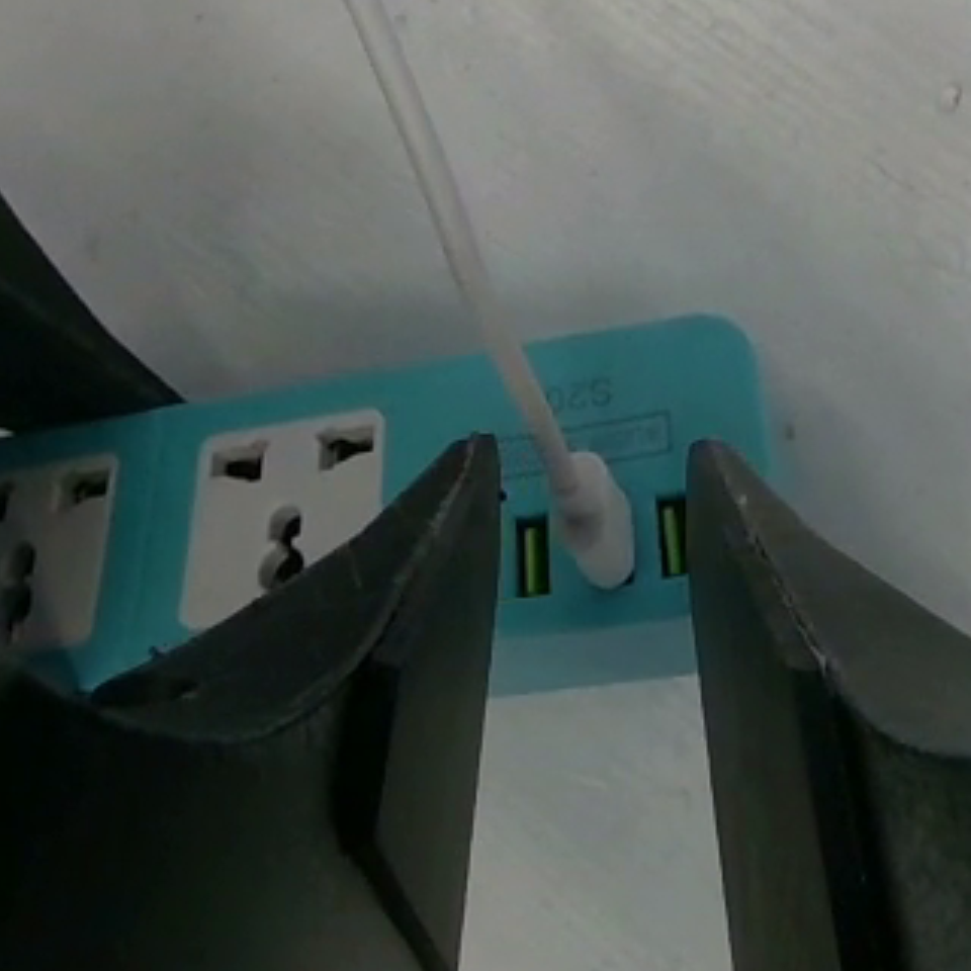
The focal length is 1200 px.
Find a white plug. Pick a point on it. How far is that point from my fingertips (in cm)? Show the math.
Where the fingertips would meet: at (589, 469), depth ≈ 14.9 cm
White plug: at (593, 517), depth ≈ 17.7 cm
Ahead = object depth - fingertip depth = 17.7 - 14.9 = 2.8 cm
Right of the fingertips ≈ 0.0 cm
Down from the fingertips ≈ 1.0 cm
Total distance = √(ahead² + right² + down²) = √(2.8² + 0.0² + 1.0²) = 3.0 cm
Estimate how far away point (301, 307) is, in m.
0.246
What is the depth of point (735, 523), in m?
0.112
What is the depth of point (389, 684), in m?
0.079
